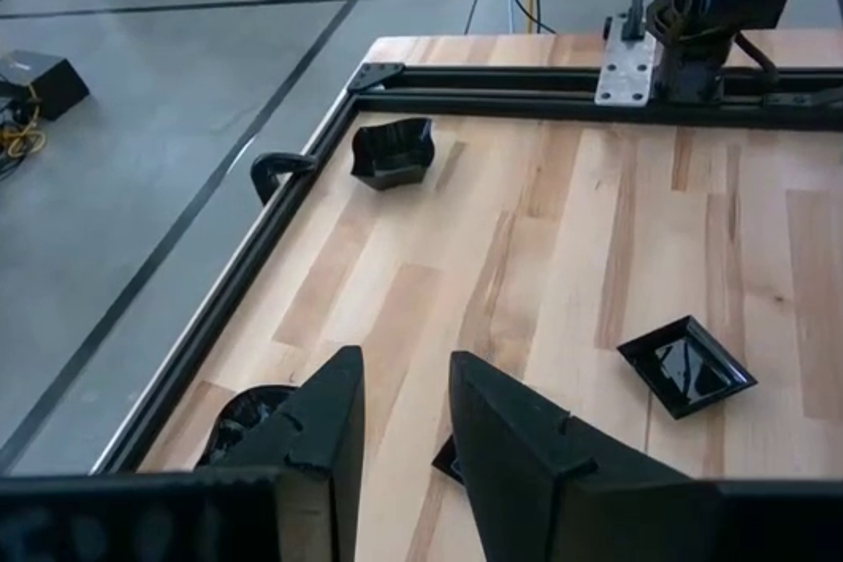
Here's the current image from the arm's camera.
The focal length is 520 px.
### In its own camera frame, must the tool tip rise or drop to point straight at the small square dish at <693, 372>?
down

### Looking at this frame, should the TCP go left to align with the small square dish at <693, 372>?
No

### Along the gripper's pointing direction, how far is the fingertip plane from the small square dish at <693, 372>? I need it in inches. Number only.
8.5

